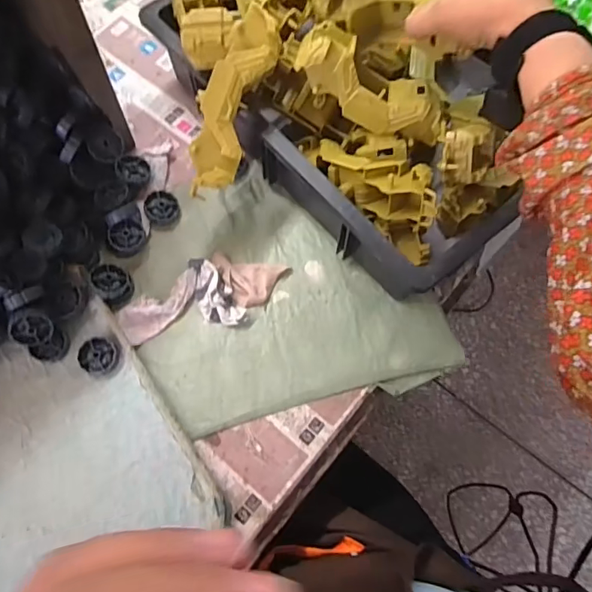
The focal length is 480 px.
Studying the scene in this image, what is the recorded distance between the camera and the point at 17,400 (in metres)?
0.475

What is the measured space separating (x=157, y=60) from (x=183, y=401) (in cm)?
45.4

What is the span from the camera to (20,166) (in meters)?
0.529

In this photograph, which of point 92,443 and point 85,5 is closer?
point 92,443

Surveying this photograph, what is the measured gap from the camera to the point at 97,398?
0.472 m

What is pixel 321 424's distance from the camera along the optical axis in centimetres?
47.4

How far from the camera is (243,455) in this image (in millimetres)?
460

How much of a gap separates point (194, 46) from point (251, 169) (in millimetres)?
149

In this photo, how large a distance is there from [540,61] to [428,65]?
216mm

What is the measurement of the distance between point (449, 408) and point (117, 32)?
1035mm

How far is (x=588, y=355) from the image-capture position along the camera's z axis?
285 millimetres

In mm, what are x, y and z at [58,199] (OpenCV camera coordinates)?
(-266, -108, 531)

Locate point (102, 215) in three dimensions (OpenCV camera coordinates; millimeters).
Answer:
(-217, -89, 532)

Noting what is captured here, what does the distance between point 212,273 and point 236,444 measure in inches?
7.12

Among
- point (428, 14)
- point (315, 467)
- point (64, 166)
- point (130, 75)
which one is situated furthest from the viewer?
point (130, 75)

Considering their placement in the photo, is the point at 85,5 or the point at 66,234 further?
the point at 85,5

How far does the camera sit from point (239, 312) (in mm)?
503

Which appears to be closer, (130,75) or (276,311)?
(276,311)

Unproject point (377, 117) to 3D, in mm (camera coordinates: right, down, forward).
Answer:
(81, -177, 490)

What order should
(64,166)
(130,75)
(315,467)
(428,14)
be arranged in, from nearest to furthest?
(428,14) < (315,467) < (64,166) < (130,75)

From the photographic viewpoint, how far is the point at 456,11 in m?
0.404

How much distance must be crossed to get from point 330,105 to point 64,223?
0.312 metres

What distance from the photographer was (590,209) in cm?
31.4
